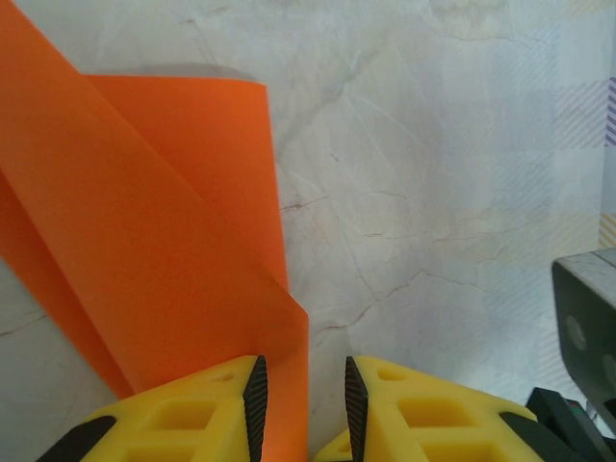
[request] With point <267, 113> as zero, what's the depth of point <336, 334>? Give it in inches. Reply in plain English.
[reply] 1.2 inches more distance.
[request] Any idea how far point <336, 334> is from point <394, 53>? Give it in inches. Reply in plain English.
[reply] Looks like 4.4 inches.
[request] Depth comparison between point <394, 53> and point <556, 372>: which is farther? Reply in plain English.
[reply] Point <556, 372> is farther.
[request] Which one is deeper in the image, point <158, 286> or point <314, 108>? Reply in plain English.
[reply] Farther: point <314, 108>
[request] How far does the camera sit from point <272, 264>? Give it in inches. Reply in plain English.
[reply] The depth is 4.4 inches.
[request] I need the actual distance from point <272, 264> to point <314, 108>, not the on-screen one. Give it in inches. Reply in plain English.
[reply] It's about 2.1 inches.
